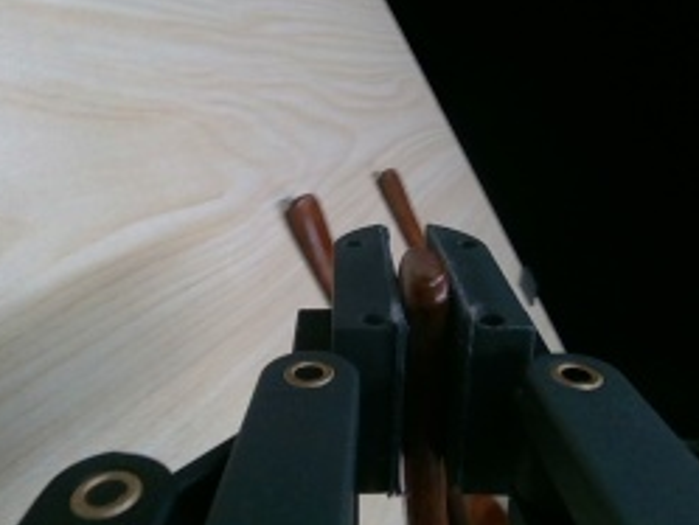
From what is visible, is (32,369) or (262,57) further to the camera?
(262,57)

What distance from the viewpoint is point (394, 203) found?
11.62 inches

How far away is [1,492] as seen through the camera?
98mm

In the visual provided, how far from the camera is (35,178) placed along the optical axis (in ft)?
0.42

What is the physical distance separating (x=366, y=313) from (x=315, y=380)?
0.01 m

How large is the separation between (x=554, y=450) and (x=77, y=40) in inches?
5.96

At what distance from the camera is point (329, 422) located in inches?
2.49

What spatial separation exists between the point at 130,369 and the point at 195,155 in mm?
73

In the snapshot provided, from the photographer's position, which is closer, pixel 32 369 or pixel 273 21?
pixel 32 369

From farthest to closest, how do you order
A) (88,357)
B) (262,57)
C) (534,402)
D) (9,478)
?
(262,57)
(88,357)
(9,478)
(534,402)

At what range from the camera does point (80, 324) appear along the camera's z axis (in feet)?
0.40

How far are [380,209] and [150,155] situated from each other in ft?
0.47

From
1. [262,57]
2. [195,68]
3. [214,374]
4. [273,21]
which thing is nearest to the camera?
[214,374]

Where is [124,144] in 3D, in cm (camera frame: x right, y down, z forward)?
(-5.8, -3.0, 15.5)

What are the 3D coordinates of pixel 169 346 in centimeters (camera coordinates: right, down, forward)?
(-4.1, 1.9, 14.1)

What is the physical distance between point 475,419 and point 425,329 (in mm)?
14

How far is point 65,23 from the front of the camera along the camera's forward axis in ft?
0.51

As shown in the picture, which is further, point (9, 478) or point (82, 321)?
point (82, 321)

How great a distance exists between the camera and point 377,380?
0.08m

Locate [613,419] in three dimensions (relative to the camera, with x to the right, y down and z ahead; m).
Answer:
(0.027, 0.016, 0.063)

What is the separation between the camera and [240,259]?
0.18 m

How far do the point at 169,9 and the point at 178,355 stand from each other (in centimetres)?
12.2

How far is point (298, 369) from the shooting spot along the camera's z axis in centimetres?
7.4
